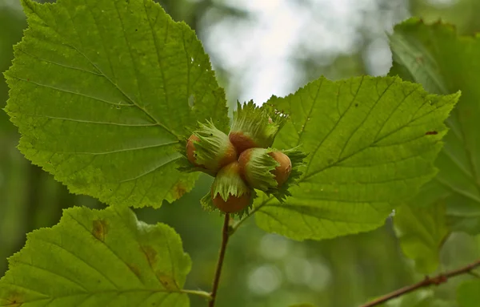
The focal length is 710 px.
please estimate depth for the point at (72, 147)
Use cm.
26.8 cm

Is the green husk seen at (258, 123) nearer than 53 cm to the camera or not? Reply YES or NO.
YES

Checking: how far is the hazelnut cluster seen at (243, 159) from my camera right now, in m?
0.238 m

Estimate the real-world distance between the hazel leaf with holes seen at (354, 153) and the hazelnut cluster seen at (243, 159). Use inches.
2.5 in

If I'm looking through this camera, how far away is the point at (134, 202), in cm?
27.8 cm

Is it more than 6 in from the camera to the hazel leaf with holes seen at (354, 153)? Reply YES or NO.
YES

